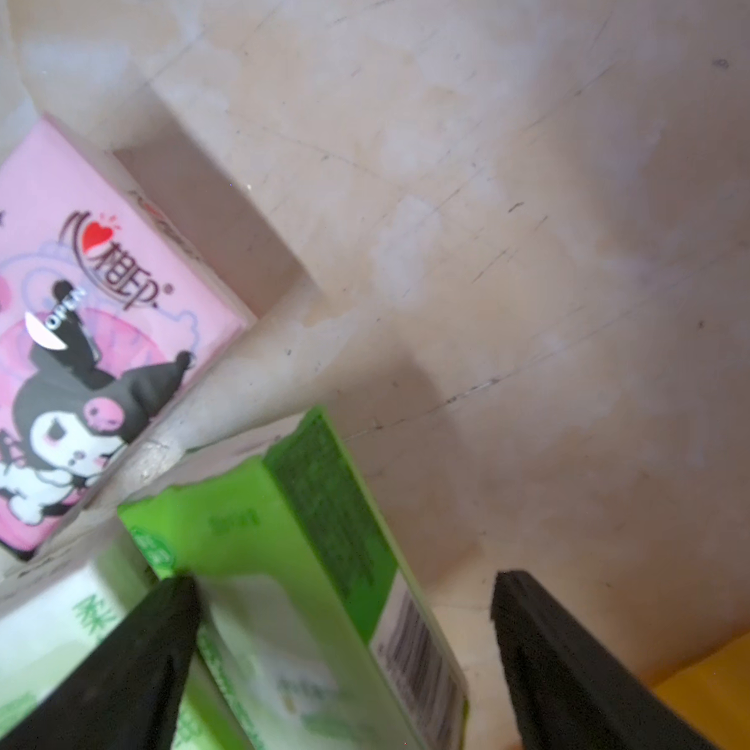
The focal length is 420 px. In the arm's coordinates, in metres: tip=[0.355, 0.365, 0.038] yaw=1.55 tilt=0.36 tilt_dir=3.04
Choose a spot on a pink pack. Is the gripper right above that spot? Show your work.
Pink pack: at (68, 314)
Going straight down, the gripper lands at: (341, 610)
Gap right in the image ≈ -0.056 m
Gap up in the image ≈ 0.061 m
Image right, in the arm's axes = (cos(yaw), sin(yaw)) = (cos(1.55), sin(1.55)) = (0.021, 1.000)
Image up, in the arm's axes = (-sin(yaw), cos(yaw)) = (-1.000, 0.021)
Move = gap right × image right + gap up × image up = -0.056 × (0.021, 1.000) + 0.061 × (-1.000, 0.021) = (-0.062, -0.055) m
Target = tip + move = (0.355, 0.365) + (-0.062, -0.055) = (0.293, 0.310) m
Distance to move = √((-0.062)² + (-0.055)²) = 0.083 m
Lined up (within 0.02 m)? 0.083 ≥ 0.02, so no
